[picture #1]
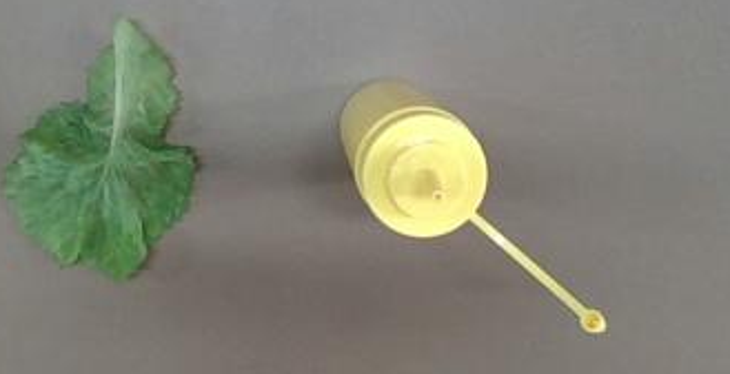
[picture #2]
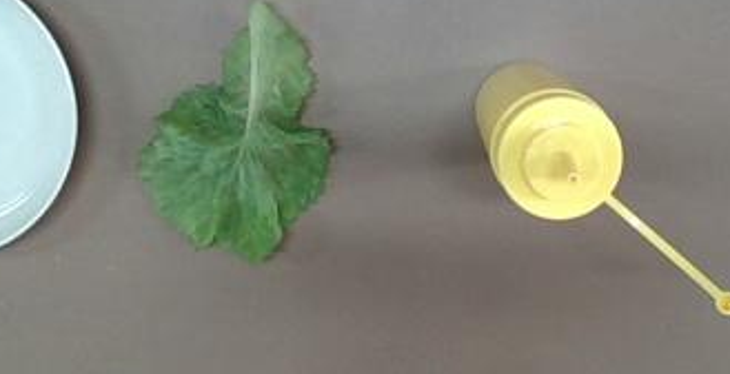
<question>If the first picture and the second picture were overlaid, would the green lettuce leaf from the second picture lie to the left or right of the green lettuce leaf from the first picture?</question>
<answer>right</answer>
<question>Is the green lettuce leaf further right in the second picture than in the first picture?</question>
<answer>yes</answer>
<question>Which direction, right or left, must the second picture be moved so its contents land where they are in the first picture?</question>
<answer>left</answer>
